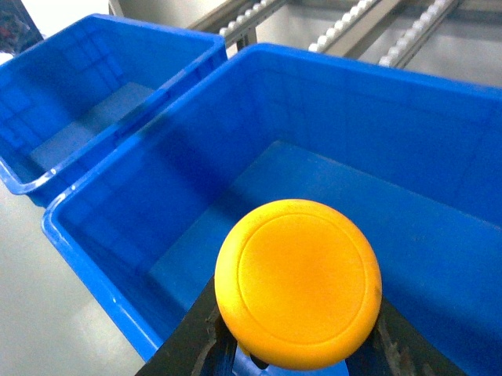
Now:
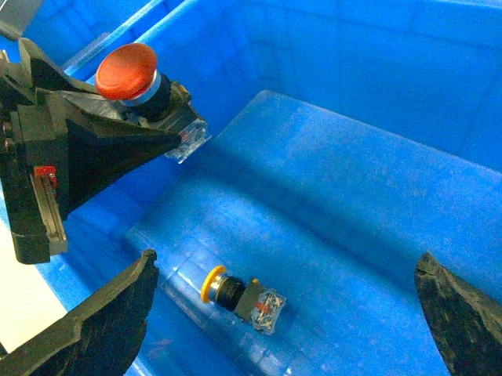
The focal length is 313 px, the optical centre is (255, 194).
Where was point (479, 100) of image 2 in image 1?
[467, 162]
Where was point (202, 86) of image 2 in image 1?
[225, 138]
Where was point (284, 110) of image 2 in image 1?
[295, 159]
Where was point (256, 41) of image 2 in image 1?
[273, 100]
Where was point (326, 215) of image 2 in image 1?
hidden
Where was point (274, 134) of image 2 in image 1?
[286, 180]
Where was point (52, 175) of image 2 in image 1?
moved
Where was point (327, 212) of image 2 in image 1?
hidden
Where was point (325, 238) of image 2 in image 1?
hidden
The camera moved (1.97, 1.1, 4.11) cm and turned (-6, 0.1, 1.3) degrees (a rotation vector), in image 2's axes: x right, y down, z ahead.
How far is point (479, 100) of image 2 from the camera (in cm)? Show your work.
Match in image 1: (467, 162)
Lens distortion: small
With the camera's turn undone = (467, 162) rotated by (6, -0.1, -1.3) degrees = (469, 124)
Shift in y = 124 - 100 = 24 px
Pixels from centre = 124 - 194 = -70 px
Depth = (focal length * move down - pixels from centre * move ahead) / shift = (313 * 1.1 - (-70) * 4.11) / 24 = (344.3 - (-287.7)) / 24 = 632 / 24 = 26.3 cm
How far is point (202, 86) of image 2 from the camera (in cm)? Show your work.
Match in image 1: (225, 138)
Lens distortion: small
With the camera's turn undone = (225, 138) rotated by (6, -0.1, -1.3) degrees = (222, 104)
Shift in x = 222 - 202 = 20 px
Pixels from centre = 222 - 255 = -33 px
Depth = (focal length * move right - pixels from centre * move ahead) / shift = (313 * 1.97 - (-33) * 4.11) / 20 = (616.61 - (-135.63)) / 20 = 752.24 / 20 = 37.6 cm
